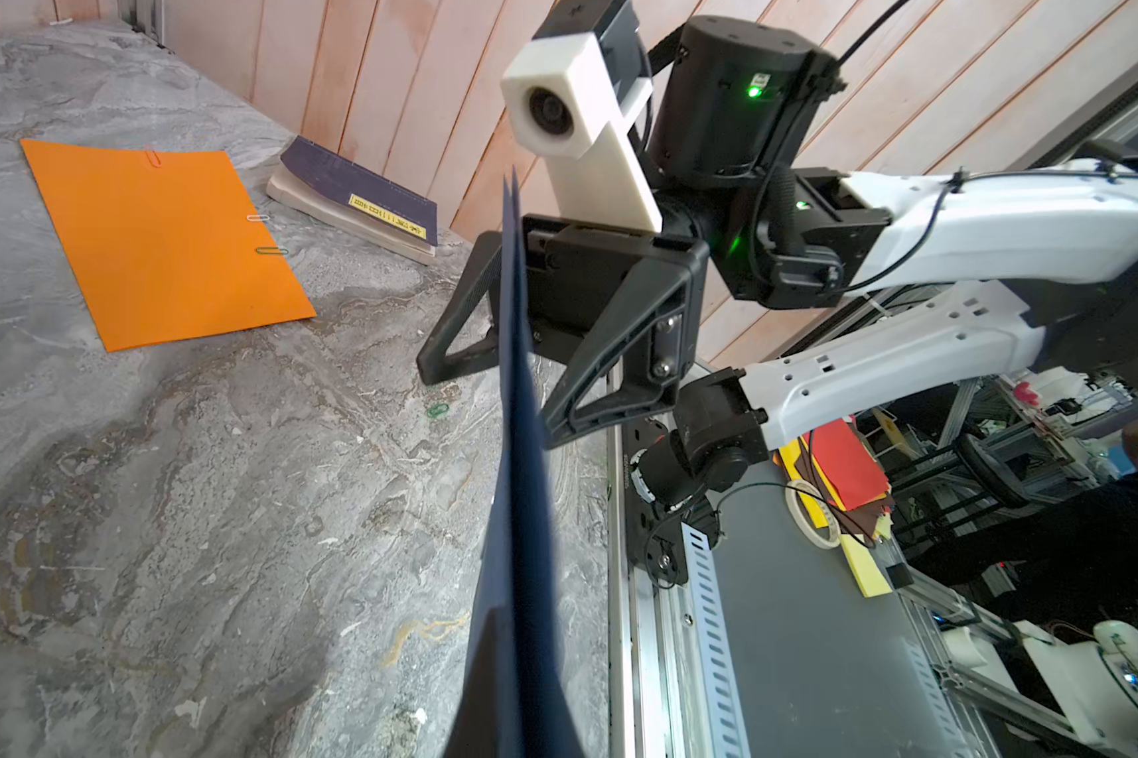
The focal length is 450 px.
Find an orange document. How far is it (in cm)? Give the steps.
Position in the image: (162, 239)
Edge pixels: (71, 268), (248, 194)
Size in pixels = √((248 - 71)² + (268 - 194)²) = 192 px
Actual size ≈ 15.9 cm
Depth = focal length × actual size / size in pixels = 450 × 15.9 / 192 = 37.3 cm
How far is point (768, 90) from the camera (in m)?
0.209
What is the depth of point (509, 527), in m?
0.094
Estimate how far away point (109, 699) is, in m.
0.213
